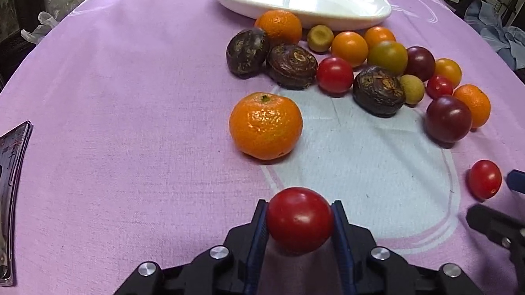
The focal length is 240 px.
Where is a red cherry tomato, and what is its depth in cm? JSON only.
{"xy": [299, 217], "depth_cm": 10.0}
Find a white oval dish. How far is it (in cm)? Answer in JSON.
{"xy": [336, 2], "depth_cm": 31.6}
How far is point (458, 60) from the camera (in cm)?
28.8
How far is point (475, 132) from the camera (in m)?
0.20
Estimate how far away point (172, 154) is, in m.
0.14
